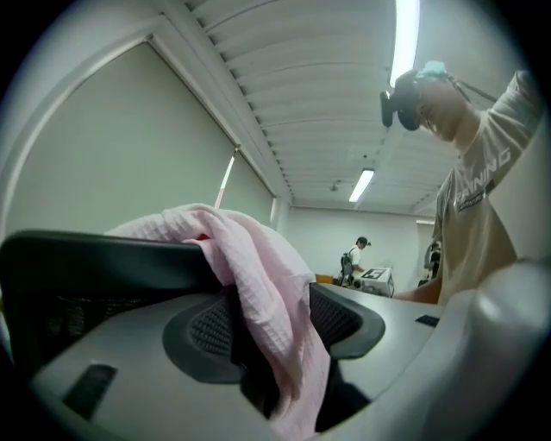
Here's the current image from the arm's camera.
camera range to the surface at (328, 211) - 3.59 m.
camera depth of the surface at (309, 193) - 3.46 m.
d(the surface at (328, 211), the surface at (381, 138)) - 2.40 m.
